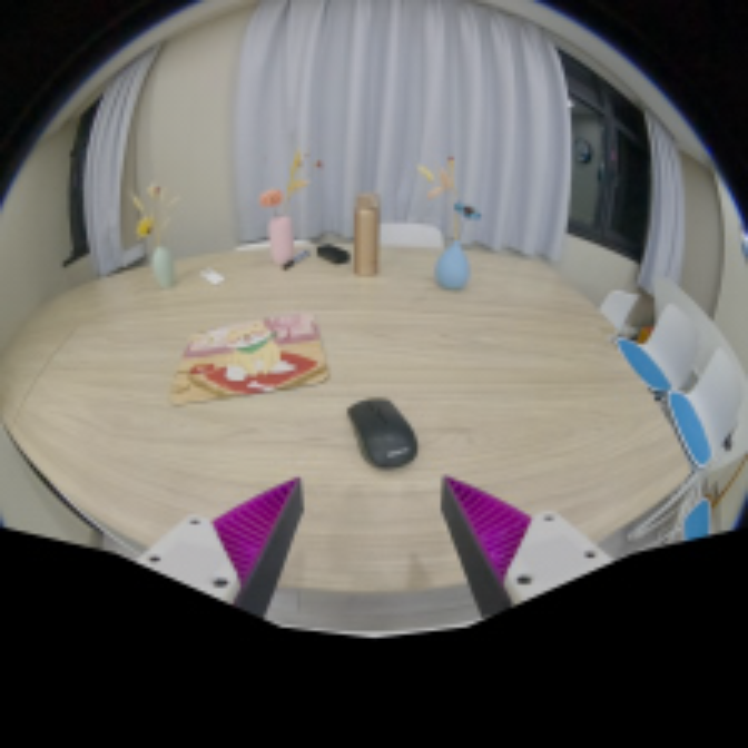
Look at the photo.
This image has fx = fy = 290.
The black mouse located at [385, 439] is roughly 5.5cm across.
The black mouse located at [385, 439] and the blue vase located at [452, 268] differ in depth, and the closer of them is the black mouse.
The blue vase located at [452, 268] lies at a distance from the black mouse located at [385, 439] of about 48.9cm.
